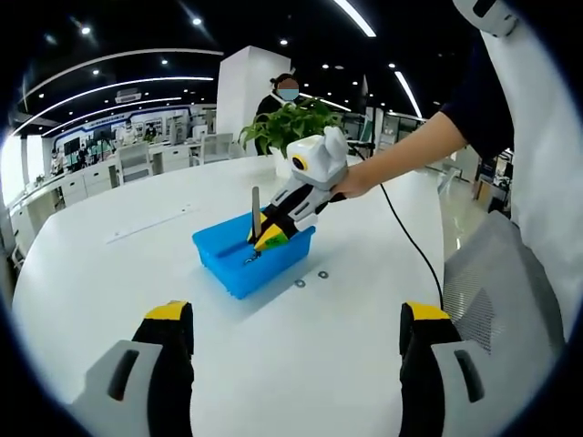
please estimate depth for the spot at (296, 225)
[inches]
10.2 in

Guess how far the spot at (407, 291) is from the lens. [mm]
249 mm

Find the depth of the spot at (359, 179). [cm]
28.3 cm

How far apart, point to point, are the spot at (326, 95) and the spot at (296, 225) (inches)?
219.2 in

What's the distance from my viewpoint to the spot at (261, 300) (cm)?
23.2 cm

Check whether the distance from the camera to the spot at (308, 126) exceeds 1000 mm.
No

